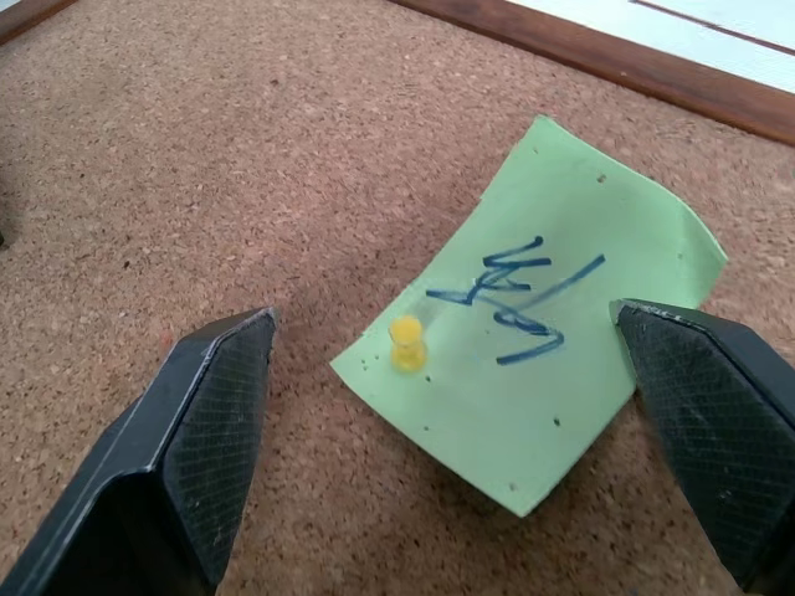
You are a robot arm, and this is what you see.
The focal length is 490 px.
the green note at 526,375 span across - 5.3 cm
